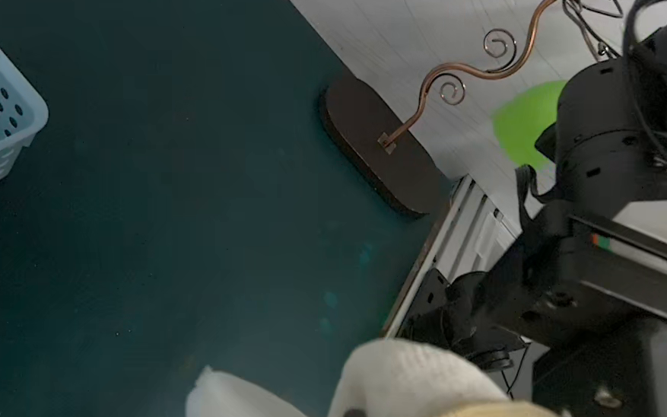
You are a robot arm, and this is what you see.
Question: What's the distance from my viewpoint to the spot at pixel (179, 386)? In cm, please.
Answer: Its depth is about 44.7 centimetres.

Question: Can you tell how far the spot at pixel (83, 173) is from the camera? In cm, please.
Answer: I'd estimate 46.8 centimetres.

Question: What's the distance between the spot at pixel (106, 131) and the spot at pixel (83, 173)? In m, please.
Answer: Roughly 0.047 metres in a straight line.

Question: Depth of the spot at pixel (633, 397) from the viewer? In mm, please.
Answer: 137 millimetres from the camera.

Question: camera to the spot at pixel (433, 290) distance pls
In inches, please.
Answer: The depth is 26.0 inches.

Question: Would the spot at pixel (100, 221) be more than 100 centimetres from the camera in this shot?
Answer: nope

